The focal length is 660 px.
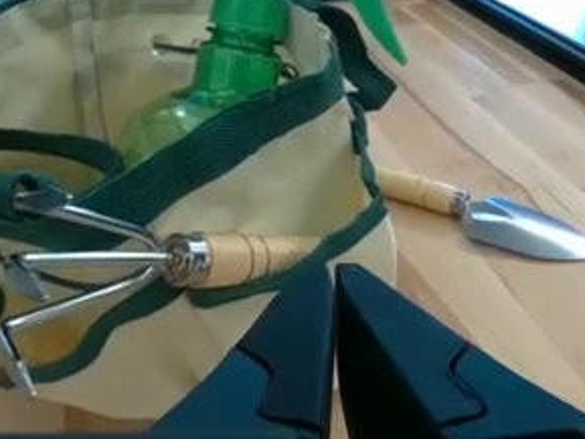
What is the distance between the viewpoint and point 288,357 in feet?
0.239

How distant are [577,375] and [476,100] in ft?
0.921

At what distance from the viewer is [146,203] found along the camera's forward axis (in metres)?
0.194

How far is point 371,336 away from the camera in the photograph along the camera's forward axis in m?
0.078

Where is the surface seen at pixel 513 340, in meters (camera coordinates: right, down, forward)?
(0.103, 0.057, 0.313)

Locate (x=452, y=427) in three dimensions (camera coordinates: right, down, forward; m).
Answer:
(0.014, 0.018, 0.058)

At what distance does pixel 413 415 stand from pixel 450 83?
20.40 inches

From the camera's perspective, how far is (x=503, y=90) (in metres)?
0.532

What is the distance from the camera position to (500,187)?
0.419 meters

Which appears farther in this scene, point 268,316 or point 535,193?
point 535,193

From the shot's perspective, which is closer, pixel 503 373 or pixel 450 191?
pixel 503 373

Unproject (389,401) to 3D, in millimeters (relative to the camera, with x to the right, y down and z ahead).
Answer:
(10, 19, 71)

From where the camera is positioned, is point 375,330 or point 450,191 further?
point 450,191

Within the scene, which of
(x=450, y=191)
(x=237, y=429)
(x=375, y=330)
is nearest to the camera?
(x=237, y=429)

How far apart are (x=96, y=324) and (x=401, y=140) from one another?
321 mm

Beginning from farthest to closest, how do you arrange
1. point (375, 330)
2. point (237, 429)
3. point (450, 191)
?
point (450, 191)
point (375, 330)
point (237, 429)

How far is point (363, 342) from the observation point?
3.23 inches

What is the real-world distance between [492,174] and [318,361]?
0.384 meters

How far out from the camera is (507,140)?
1.533 feet

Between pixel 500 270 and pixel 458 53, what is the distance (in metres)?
0.310

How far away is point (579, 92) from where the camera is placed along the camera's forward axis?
0.519 metres

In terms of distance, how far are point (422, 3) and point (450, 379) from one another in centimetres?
71.8

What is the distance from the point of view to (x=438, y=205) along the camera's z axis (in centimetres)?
39.6
